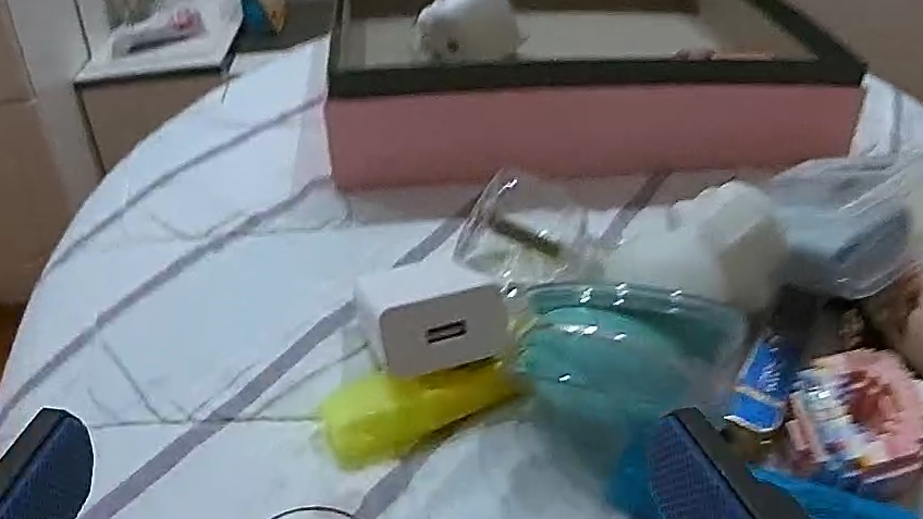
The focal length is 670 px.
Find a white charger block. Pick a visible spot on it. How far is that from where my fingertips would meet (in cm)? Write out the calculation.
Where the fingertips would meet: pixel (362, 394), depth ≈ 13.1 cm
White charger block: pixel (431, 317), depth ≈ 19.4 cm
Forward = object depth - fingertip depth = 19.4 - 13.1 = 6.3 cm
Right of the fingertips ≈ 2.0 cm
Down from the fingertips ≈ -0.6 cm
Straight-line distance = √(forward² + right² + down²) = √(6.3² + 2.0² + (-0.6)²) = 6.6 cm
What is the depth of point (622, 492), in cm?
16.5
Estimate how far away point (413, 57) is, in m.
0.410
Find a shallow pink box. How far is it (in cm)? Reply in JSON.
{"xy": [654, 61], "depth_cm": 26.7}
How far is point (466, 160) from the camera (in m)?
0.295
